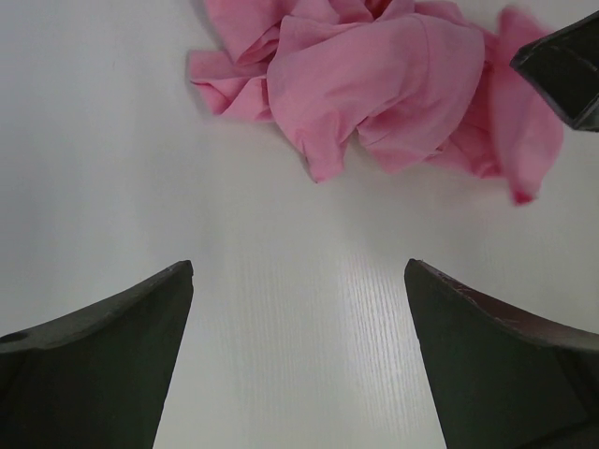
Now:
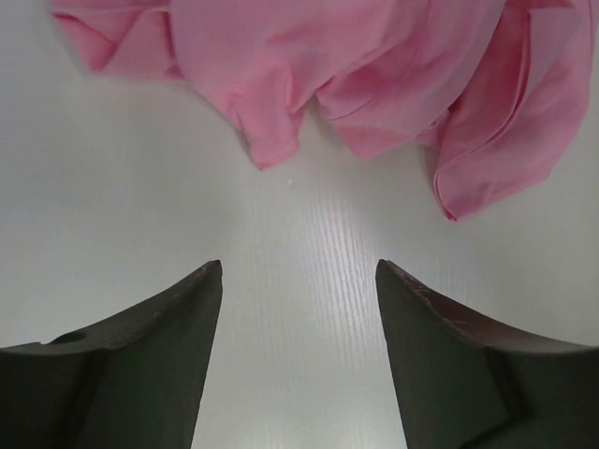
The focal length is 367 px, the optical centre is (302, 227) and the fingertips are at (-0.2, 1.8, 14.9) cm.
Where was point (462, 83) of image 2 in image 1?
[457, 119]
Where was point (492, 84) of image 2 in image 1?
[482, 125]
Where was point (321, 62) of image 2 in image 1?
[359, 107]
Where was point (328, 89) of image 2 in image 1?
[364, 124]
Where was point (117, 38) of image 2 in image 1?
[232, 96]
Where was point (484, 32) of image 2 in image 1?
[468, 87]
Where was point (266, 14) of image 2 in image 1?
[325, 79]
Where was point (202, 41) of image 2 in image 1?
[286, 94]
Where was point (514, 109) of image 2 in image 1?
[500, 140]
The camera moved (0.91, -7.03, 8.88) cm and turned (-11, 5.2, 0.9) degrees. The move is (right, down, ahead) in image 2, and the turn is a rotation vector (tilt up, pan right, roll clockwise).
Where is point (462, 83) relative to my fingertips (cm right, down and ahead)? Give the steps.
Same point in image 1: (457, 119)
Lens distortion: small
Corrected for the turn = (457, 119) rotated by (11, -5.2, -0.9) degrees = (427, 40)
Parallax in y = 40 − 83 = -43 px
Pixels from centre = 40 − 227 = -187 px
Depth = (focal length × move down − pixels from centre × move ahead) / parallax = (367 × (-7.03) − (-187) × 8.88) / (-43) = (-2580.01 − (-1660.56)) / (-43) = -919.45 / (-43) = 21.4 cm
Right of the camera = (x − centre x) × depth / focal length = (462 − 302) × 21.4 / 367 = 9.3 cm
Down from the camera = (y − centre y) × depth / focal length = (83 − 227) × 21.4 / 367 = -8.4 cm
From the fingertips = (right, down, depth) − fingertips = (9.3, -8.4, 21.4) − (-0.2, 1.8, 14.9) = (9.5, -10.2, 6.5) cm
Is that point where the fingertips would close? no
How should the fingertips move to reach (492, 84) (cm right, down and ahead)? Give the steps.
Same point in image 1: (482, 125)
Lens distortion: small
Corrected for the turn = (482, 125) rotated by (11, -5.2, -0.9) degrees = (452, 47)
Parallax in x = 452 − 492 = -40 px
Pixels from centre = 452 − 302 = 150 px
Depth = (focal length × move right − pixels from centre × move ahead) / parallax = (367 × 0.91 − 150 × 8.88) / (-40) = (333.97 − 1332) / (-40) = -998.03 / (-40) = 25.0 cm
Right of the camera = (x − centre x) × depth / focal length = (492 − 302) × 25.0 / 367 = 12.9 cm
Down from the camera = (y − centre y) × depth / focal length = (84 − 227) × 25.0 / 367 = -9.7 cm
From the fingertips = (right, down, depth) − fingertips = (12.9, -9.7, 25.0) − (-0.2, 1.8, 14.9) = (13.1, -11.5, 10.1) cm
Is that point where the fingertips would close? no
